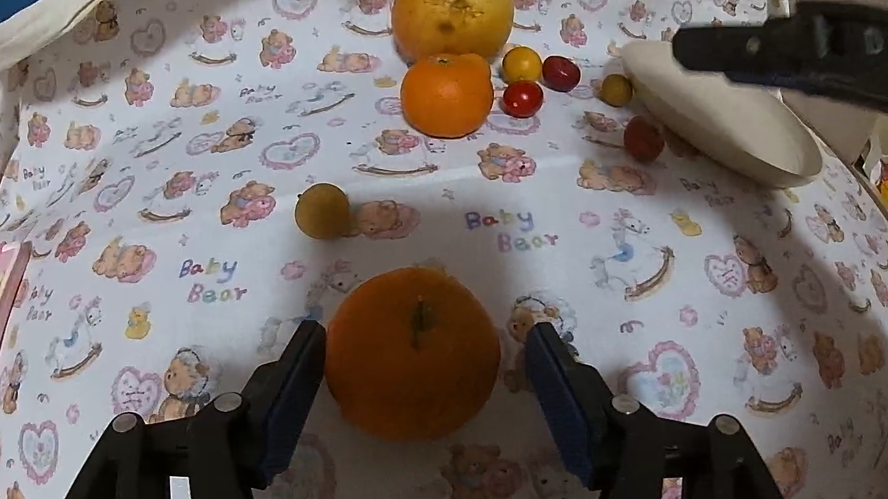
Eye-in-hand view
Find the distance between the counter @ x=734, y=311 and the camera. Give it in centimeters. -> Seen from the camera, the counter @ x=734, y=311 lies at a depth of 12.5 cm.
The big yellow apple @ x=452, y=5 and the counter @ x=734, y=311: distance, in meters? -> The Euclidean distance from the big yellow apple @ x=452, y=5 to the counter @ x=734, y=311 measures 0.232 m.
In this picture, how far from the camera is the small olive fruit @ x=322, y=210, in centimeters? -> The z-distance from the camera to the small olive fruit @ x=322, y=210 is 14.8 cm.
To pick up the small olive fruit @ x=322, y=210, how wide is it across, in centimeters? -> Side to side, the width of the small olive fruit @ x=322, y=210 is about 2.3 cm.
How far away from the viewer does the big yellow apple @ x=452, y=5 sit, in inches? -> The distance from the camera to the big yellow apple @ x=452, y=5 is 8.3 in.
